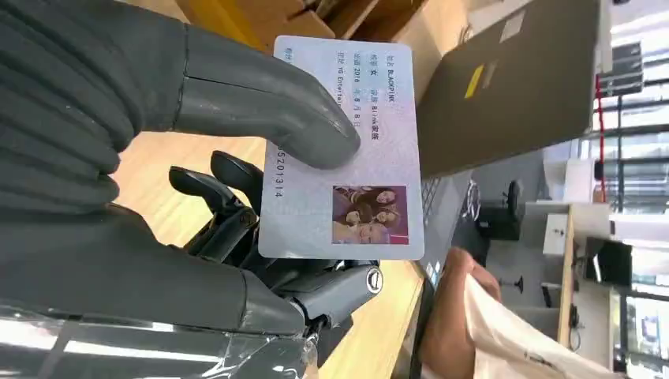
depth of the spot at <587, 110>: 30.2 cm.
depth of the spot at <188, 227>: 27.4 cm.
the spot at <188, 227> → the spot at <587, 110> length: 35.9 cm.
